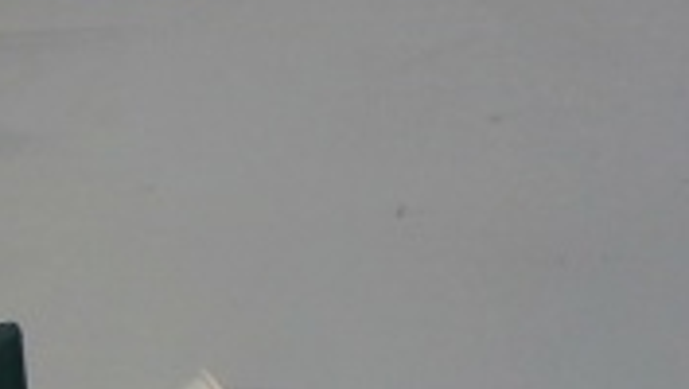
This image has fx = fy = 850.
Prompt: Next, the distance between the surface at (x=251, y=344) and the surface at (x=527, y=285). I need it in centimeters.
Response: 7.8

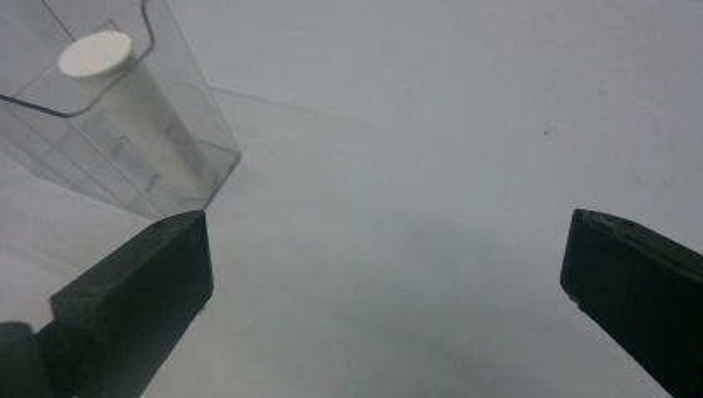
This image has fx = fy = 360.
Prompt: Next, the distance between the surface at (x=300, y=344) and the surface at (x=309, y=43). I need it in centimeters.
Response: 21.9

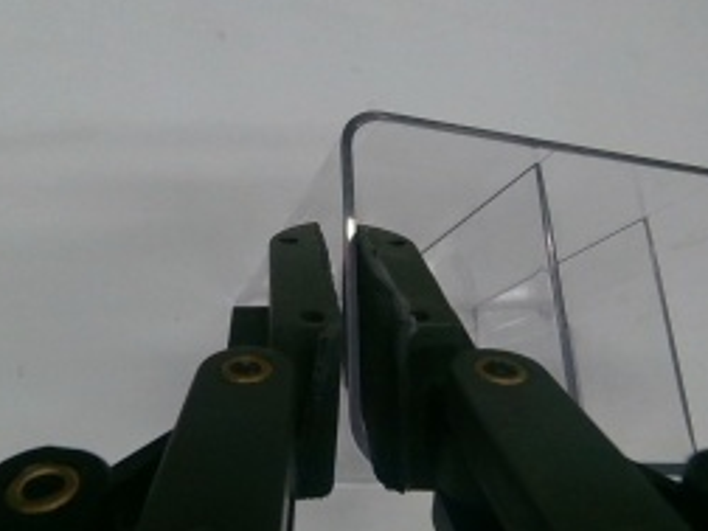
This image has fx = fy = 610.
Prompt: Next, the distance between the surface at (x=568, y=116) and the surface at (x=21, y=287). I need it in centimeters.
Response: 22.6

